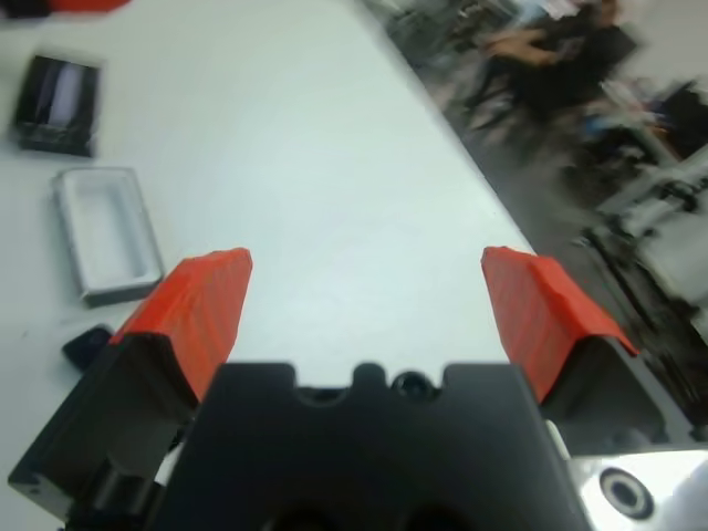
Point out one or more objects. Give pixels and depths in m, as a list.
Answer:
- lid [56, 102]: 0.245 m
- box [106, 232]: 0.239 m

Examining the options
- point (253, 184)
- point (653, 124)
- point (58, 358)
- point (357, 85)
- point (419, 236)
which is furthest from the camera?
point (653, 124)

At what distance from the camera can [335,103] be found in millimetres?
499

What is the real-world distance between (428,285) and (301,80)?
358 millimetres

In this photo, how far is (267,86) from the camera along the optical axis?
433 millimetres

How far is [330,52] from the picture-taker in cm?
57.8

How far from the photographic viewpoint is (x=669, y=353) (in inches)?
81.03

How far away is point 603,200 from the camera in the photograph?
9.062ft

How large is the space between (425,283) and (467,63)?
2.94m

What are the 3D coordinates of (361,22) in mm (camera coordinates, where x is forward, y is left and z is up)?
(737, 8, 593)

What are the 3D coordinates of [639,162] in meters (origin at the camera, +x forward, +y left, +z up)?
(2.558, -2.161, 0.978)

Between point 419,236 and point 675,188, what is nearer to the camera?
point 419,236

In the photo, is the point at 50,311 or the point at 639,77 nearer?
the point at 50,311

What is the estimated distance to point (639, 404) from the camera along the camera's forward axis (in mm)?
63

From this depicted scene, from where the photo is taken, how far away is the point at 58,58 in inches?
10.43

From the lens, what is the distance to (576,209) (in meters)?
2.68

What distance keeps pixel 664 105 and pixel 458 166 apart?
2.87 metres

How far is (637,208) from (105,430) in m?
3.03
